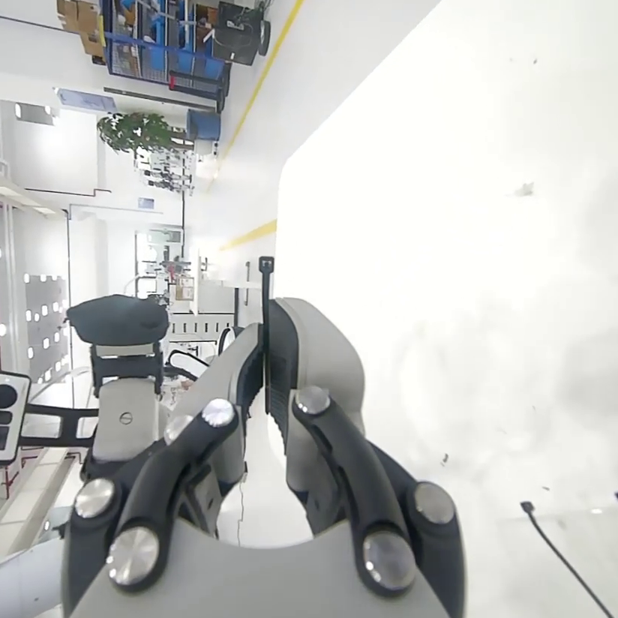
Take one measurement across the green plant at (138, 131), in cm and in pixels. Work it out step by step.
Actual size ≈ 121.8 cm
Edge pixels: (99, 133), (182, 130)
Size in pixels = √((182 - 99)² + (133 - 130)²) = 83 px
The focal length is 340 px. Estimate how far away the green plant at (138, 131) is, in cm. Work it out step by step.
Distance = focal length · actual size / size in pixels = 340 · 121.8 / 83 = 498.9 cm
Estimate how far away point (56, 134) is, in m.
5.954
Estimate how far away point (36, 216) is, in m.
6.323
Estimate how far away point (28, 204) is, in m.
6.135
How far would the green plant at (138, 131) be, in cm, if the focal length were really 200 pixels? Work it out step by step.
Distance = focal length · actual size / size in pixels = 200 · 121.8 / 83 = 293.5 cm
